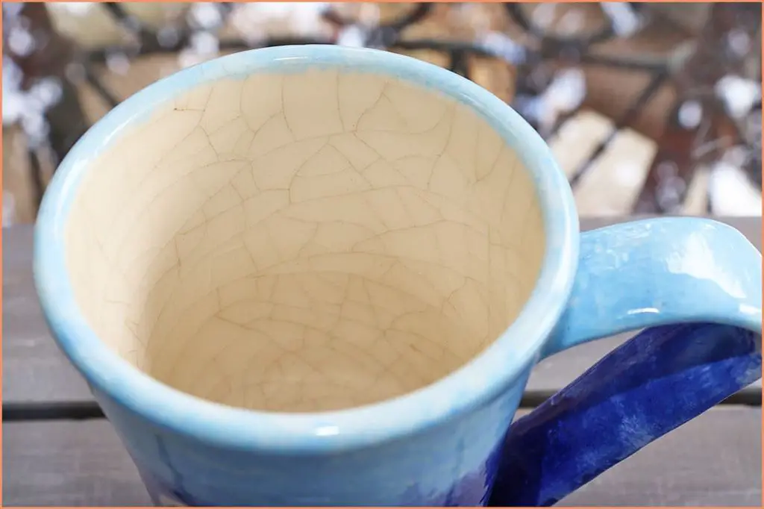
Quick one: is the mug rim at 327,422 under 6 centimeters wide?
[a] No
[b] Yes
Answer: [a] No
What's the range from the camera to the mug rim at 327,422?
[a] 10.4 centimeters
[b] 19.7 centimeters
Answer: [b] 19.7 centimeters
